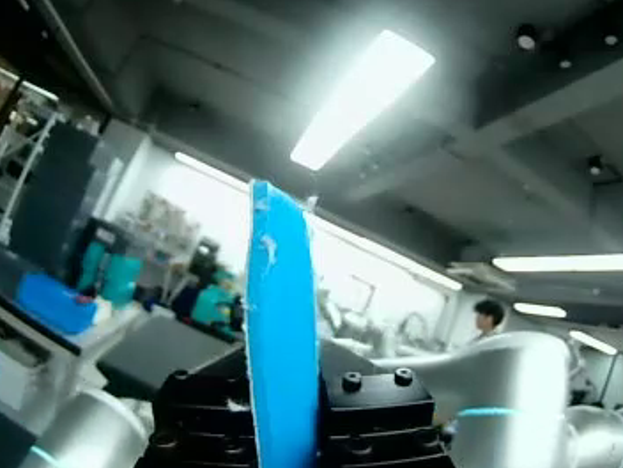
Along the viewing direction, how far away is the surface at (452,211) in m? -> around 4.27 metres
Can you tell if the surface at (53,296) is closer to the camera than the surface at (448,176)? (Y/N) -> Y
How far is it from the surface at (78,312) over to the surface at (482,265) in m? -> around 4.62 metres
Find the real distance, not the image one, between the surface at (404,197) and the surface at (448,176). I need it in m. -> around 1.00 metres
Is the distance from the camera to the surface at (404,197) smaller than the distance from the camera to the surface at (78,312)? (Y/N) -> N
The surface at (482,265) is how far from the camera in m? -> around 4.63 metres
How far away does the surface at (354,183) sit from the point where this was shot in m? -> around 4.30 metres
